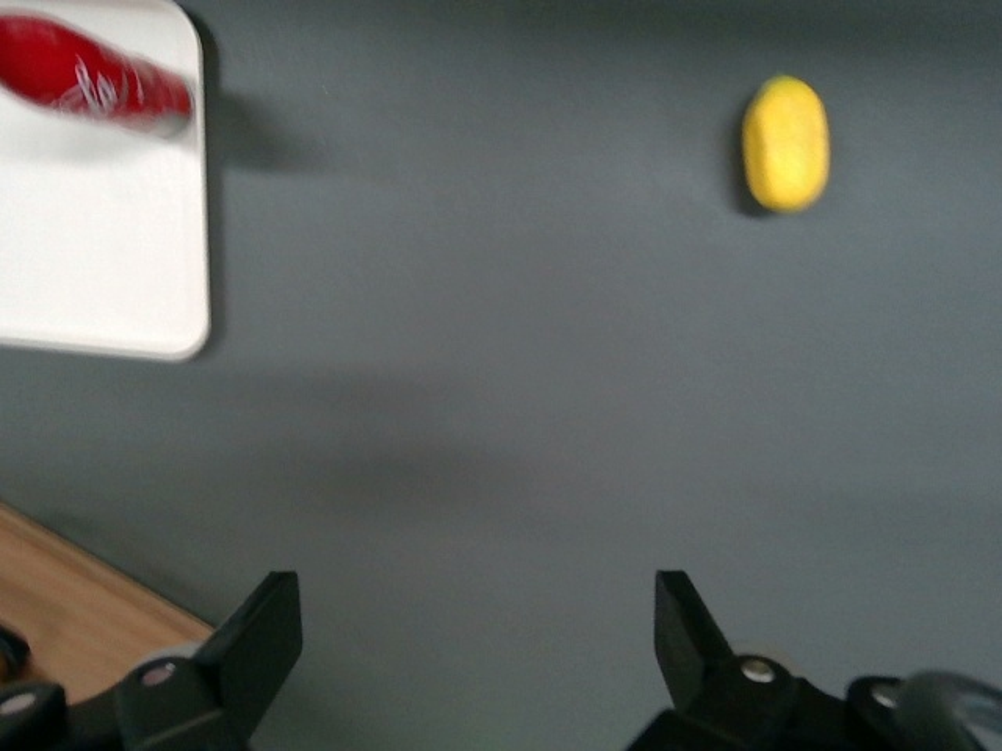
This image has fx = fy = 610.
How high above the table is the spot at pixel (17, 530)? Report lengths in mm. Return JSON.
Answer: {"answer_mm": 20}
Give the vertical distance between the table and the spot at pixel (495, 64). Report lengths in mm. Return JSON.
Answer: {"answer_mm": 0}
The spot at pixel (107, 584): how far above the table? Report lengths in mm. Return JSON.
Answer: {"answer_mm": 23}
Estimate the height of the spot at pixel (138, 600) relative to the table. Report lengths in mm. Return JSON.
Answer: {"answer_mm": 20}
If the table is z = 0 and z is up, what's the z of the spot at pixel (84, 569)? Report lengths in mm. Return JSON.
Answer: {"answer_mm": 21}
